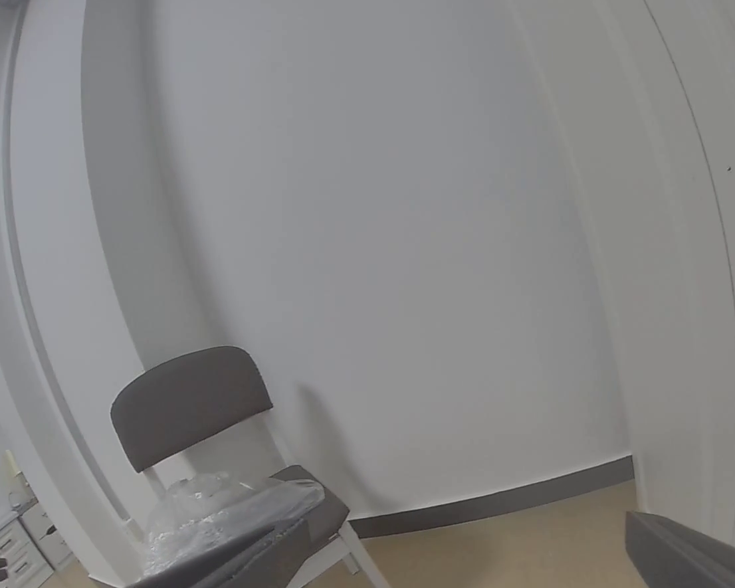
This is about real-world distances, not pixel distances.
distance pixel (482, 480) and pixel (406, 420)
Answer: 11.5 inches
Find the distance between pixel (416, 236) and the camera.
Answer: 33.4 inches
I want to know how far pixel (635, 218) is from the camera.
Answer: 12.5 inches
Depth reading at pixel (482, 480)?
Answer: 34.3 inches
